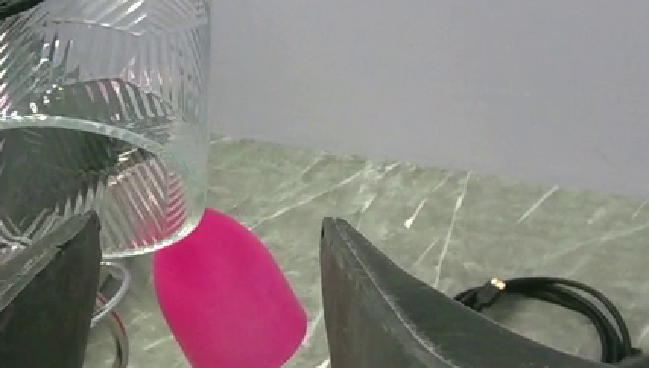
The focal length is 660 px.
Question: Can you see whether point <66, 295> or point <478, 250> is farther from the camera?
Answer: point <478, 250>

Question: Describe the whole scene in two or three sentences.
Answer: Two dark gripper jaws reach in from the bottom of the view, with a smooth bright pink object between them and a ribbed clear glass container at the upper left. A black cable lies on a grey-green marble-patterned surface at the right. A plain pale grey wall fills the background.

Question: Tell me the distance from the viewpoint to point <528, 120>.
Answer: about 0.689 meters

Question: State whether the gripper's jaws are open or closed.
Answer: Open

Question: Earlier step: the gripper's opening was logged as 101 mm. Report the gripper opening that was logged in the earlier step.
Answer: The gripper opening was logged as 101 mm.

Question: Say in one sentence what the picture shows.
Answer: The picture shows a gripper's dark jaws near a bright pink object and a clear ribbed glass container, with a black cable on a marble-patterned surface.

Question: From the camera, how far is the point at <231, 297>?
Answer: about 0.387 meters

